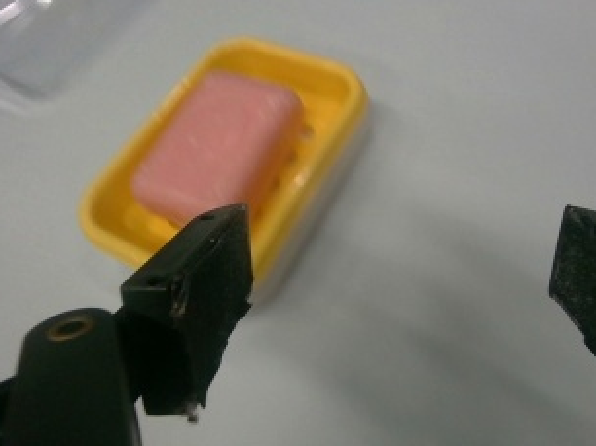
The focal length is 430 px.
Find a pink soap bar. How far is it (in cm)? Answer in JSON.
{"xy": [221, 150], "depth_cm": 18.7}
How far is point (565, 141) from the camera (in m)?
0.224
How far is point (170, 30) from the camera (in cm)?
29.2
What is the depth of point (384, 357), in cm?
18.1
